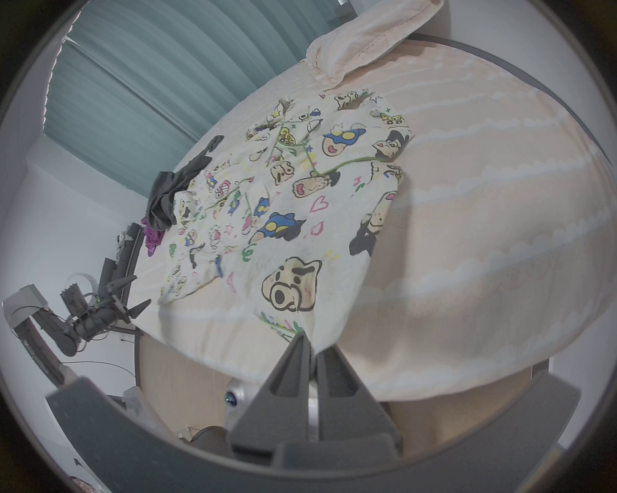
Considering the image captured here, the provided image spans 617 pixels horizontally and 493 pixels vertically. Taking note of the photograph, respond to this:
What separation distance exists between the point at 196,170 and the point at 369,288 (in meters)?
0.701

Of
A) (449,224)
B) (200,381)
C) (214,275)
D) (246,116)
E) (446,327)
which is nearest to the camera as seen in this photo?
(446,327)

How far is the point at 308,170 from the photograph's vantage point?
0.649 ft

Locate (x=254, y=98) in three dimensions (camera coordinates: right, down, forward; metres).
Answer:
(-0.294, -0.808, 0.691)

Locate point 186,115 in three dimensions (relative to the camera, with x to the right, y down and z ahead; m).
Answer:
(-1.141, -1.235, 1.071)

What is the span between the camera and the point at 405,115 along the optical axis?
0.175 metres

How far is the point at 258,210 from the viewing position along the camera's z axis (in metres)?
0.236

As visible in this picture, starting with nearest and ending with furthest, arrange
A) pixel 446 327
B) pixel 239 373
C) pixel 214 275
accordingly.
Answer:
1. pixel 446 327
2. pixel 239 373
3. pixel 214 275

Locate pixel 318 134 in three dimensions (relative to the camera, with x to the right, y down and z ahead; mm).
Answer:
(16, -175, 227)

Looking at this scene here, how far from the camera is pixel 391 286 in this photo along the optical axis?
0.408 feet

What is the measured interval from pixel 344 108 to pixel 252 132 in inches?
8.56

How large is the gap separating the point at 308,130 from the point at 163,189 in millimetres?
642

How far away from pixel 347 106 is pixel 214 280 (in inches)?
14.18

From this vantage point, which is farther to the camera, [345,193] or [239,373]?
[239,373]

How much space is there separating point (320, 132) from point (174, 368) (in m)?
1.739

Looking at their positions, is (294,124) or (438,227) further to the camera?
(294,124)

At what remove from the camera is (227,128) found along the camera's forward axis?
0.655m

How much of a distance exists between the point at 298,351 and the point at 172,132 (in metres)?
2.142

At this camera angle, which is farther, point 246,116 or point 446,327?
point 246,116

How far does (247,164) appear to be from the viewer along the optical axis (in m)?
0.302

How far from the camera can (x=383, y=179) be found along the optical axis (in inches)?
4.94

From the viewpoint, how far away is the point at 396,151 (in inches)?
6.27

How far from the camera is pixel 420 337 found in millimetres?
102
